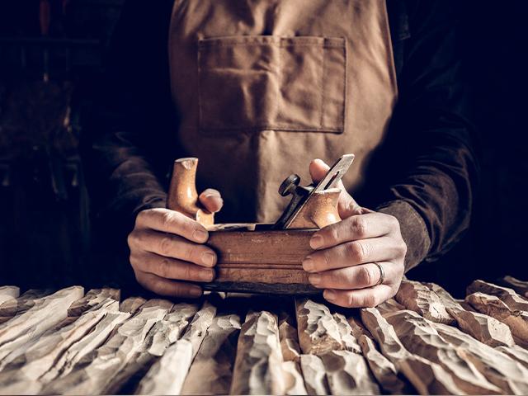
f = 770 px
Tip to tip, the apron chest pocket measures about 16 centimeters.
Between the apron chest pocket and the wooden hand plane, the one more in the foreground is the wooden hand plane.
The 3D distance between the wooden hand plane near (262, 240) and the apron chest pocket near (272, 83) comes to 26 centimeters.
